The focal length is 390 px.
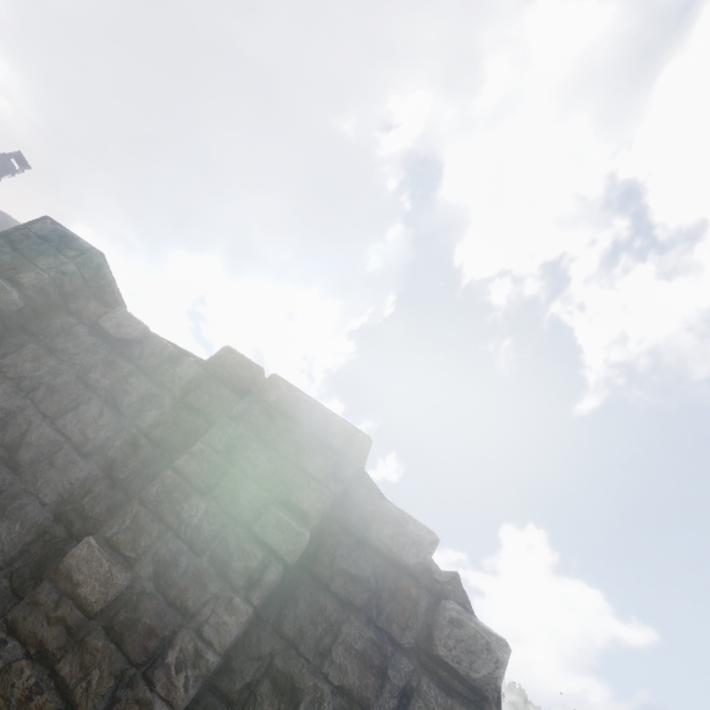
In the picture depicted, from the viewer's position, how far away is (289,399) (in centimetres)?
396

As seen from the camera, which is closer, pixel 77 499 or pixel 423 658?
pixel 423 658

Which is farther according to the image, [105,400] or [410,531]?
[105,400]

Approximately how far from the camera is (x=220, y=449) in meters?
3.52

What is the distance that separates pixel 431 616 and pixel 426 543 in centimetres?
56

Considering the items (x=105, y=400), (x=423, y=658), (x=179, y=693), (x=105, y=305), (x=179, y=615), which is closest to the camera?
(x=179, y=693)

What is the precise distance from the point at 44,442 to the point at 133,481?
3.28 ft

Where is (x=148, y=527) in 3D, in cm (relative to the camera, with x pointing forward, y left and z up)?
(303, 160, -135)

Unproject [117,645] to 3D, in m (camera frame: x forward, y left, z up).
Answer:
(2.54, 1.55, -1.91)

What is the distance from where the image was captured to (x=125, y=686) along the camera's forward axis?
2.41 meters

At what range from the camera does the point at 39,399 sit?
410cm

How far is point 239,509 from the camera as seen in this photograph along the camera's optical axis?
319 cm

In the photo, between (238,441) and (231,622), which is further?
(238,441)

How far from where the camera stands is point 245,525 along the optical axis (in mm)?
3118

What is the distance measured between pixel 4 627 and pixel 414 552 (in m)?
2.96

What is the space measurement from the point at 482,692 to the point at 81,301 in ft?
19.5

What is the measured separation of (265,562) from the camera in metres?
2.95

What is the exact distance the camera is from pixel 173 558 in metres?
2.91

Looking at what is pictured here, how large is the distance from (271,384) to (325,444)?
2.88 ft

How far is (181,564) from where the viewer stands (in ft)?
9.47

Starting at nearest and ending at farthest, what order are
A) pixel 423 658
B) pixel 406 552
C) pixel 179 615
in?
1. pixel 179 615
2. pixel 423 658
3. pixel 406 552

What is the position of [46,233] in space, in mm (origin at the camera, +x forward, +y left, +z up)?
(5295, 4075, 1585)

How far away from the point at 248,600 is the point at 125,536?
3.52 feet
